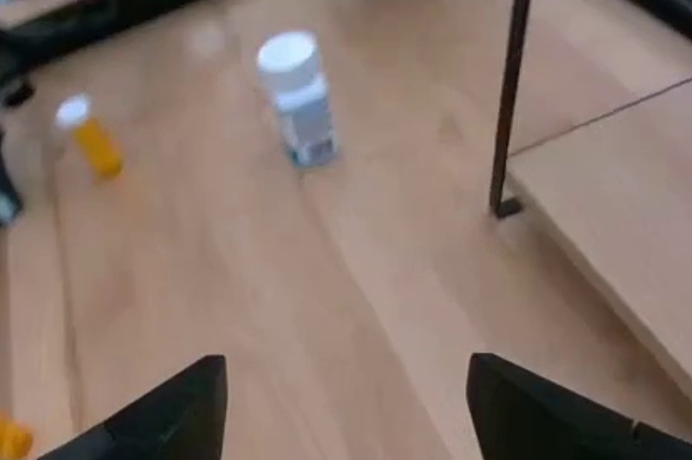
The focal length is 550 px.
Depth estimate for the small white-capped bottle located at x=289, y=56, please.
34.8 cm.
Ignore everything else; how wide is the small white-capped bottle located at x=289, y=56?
3.7 cm.
